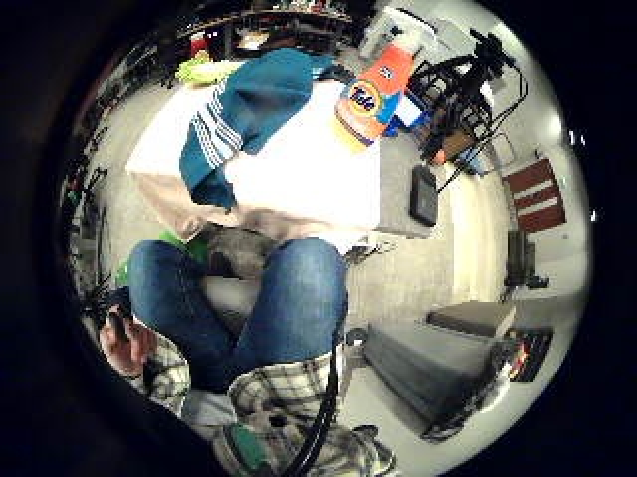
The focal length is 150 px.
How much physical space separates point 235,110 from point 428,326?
49.84 inches

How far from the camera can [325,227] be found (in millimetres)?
276

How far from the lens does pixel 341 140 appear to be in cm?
27.1

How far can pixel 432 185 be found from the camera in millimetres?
302

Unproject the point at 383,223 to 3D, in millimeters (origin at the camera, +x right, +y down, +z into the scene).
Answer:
(117, -12, 281)

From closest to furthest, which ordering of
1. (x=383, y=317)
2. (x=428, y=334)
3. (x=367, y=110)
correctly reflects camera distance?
(x=367, y=110) < (x=428, y=334) < (x=383, y=317)

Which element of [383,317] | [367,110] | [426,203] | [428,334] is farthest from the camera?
[383,317]

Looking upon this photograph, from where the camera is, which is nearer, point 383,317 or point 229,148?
point 229,148

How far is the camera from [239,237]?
0.764m

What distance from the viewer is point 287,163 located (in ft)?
0.829

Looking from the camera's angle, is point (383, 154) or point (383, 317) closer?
point (383, 154)

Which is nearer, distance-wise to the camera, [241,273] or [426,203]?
[426,203]

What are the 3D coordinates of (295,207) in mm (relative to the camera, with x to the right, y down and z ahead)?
(-46, -37, 245)

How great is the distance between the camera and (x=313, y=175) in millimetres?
258

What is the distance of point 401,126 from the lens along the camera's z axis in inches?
14.00

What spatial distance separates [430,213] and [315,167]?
26.3 cm

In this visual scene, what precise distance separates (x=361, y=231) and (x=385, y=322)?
3.159ft

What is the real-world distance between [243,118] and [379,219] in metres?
0.307

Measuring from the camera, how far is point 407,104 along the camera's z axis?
0.294 meters

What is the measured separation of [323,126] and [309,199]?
17.9 cm

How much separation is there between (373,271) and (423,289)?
49.8 centimetres

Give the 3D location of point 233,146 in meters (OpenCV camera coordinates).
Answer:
(-0.151, -0.142, 0.209)

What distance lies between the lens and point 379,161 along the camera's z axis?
0.969ft
